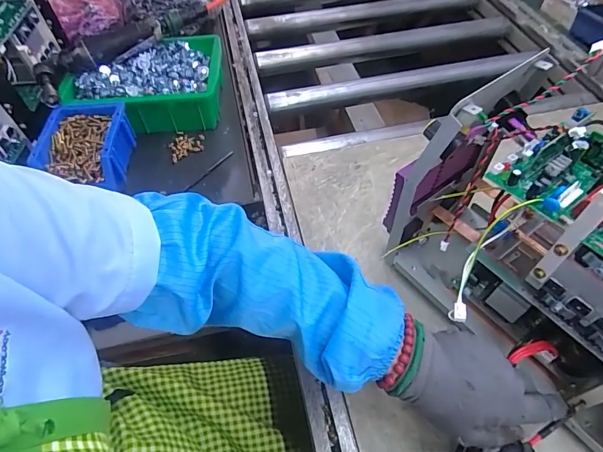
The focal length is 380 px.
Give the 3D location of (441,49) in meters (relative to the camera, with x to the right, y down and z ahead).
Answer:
(0.320, -0.405, 0.869)

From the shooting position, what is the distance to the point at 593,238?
0.275 metres

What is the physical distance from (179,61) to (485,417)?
64.6cm

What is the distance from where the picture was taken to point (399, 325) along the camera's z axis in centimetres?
30.7

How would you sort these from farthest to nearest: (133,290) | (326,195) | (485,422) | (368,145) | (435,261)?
(368,145)
(326,195)
(435,261)
(485,422)
(133,290)

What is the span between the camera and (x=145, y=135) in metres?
0.638

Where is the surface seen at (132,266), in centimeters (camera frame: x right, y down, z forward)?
(-11.6, 2.8, 26.0)

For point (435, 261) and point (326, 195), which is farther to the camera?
point (326, 195)

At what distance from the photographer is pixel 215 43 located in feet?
2.127

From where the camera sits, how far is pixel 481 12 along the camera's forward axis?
3.148ft

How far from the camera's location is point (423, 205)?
447mm

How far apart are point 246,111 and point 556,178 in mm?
508

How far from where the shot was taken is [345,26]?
36.93 inches

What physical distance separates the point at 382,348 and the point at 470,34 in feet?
2.708

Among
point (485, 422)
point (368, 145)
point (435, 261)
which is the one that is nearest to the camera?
point (485, 422)

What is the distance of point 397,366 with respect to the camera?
30.7 cm

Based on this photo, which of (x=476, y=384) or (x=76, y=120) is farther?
(x=76, y=120)

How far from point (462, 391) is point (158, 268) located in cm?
25.8

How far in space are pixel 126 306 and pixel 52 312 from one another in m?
0.054

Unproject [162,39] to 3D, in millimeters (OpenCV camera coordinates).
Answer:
(-235, -315, 642)

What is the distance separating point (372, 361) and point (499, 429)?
13.0cm

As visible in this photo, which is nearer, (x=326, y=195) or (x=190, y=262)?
(x=190, y=262)

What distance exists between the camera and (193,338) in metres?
0.853
